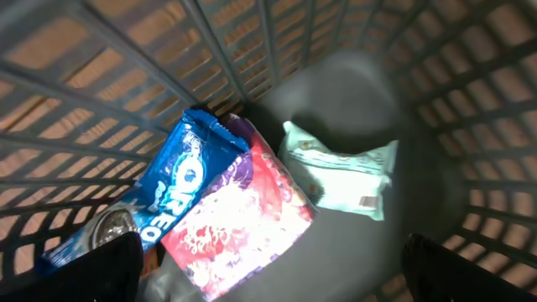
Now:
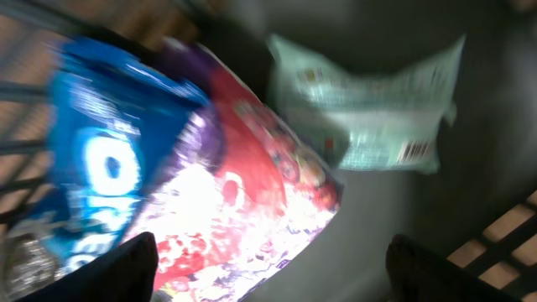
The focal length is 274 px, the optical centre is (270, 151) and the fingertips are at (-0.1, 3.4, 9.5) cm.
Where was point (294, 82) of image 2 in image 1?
[296, 147]
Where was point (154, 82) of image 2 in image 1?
[224, 135]
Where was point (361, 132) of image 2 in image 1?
[332, 183]
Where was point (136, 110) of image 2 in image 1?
[210, 147]
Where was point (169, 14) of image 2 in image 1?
[234, 101]
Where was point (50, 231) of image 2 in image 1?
[138, 209]
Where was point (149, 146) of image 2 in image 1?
[212, 167]
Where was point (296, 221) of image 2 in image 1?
[286, 226]
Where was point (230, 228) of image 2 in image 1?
[244, 227]
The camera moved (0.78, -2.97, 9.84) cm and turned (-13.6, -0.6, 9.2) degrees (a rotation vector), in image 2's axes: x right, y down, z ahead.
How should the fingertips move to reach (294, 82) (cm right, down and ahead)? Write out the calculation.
Same point in image 1: (296, 147)
Lens distortion: small
Without the rotation = (296, 147) rotated by (13.6, 0.6, -9.2) degrees = (293, 76)
Parallax in y = 76 - 82 = -6 px, too small to triangulate
Depth ≈ 15.9 cm
Right of the camera = (x - centre x) × depth / focal length = (294 - 270) × 15.9 / 274 = 1.4 cm
Down from the camera = (y - centre y) × depth / focal length = (82 - 151) × 15.9 / 274 = -4.0 cm
Offset = (right, down, depth) - fingertips = (1.4, -4.0, 15.9) - (-0.1, 3.4, 9.5) = (1.5, -7.4, 6.4) cm
Between the fingers? no
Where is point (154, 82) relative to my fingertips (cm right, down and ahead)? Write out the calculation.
Same point in image 1: (224, 135)
Lens distortion: small
Without the rotation = (224, 135) rotated by (13.6, 0.6, -9.2) degrees = (218, 76)
Parallax in x = 218 - 154 = 64 px
Pixels from centre = 218 - 270 = -52 px
Depth = (focal length × move right - pixels from centre × move ahead) / parallax = (274 × 0.78 - (-52) × 9.84) / 64 = (213.72 - (-511.68)) / 64 = 725.4 / 64 = 11.3 cm
Right of the camera = (x - centre x) × depth / focal length = (154 - 270) × 11.3 / 274 = -4.8 cm
Down from the camera = (y - centre y) × depth / focal length = (82 - 151) × 11.3 / 274 = -2.8 cm
Offset = (right, down, depth) - fingertips = (-4.8, -2.8, 11.3) - (-0.1, 3.4, 9.5) = (-4.7, -6.2, 1.8) cm
Between the fingers? no
